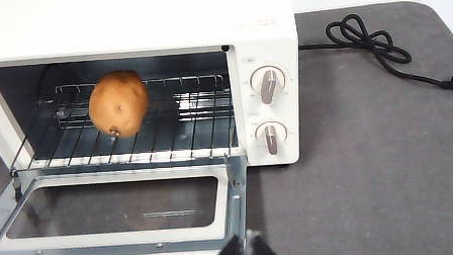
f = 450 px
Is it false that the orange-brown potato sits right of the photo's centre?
Yes.

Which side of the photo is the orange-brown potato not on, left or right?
Right.

